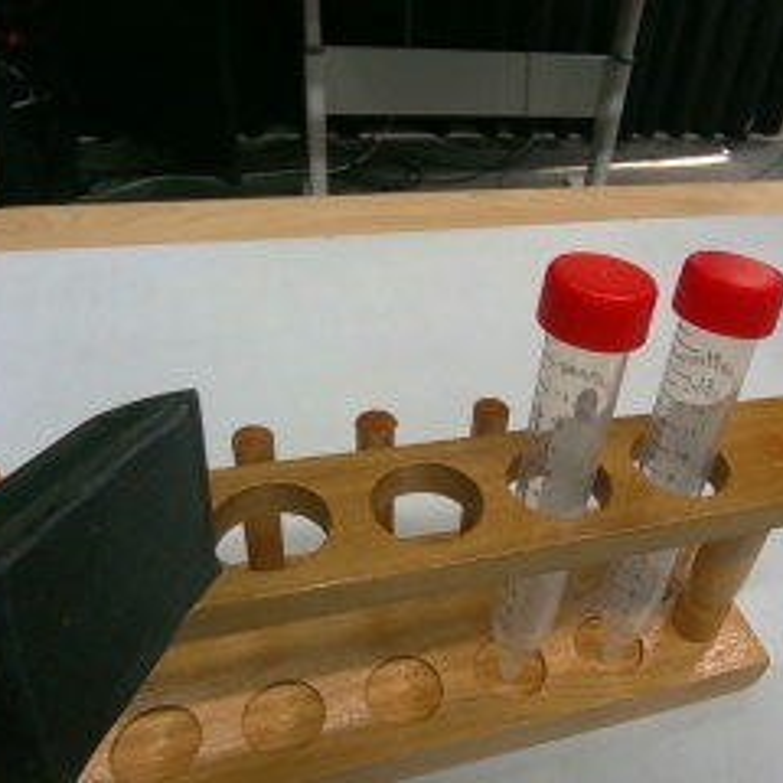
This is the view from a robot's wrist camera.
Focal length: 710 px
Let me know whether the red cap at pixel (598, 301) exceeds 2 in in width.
no

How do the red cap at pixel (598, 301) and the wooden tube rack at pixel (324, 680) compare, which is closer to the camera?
the red cap

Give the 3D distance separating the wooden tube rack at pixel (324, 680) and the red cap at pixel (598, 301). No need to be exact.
0.13 m

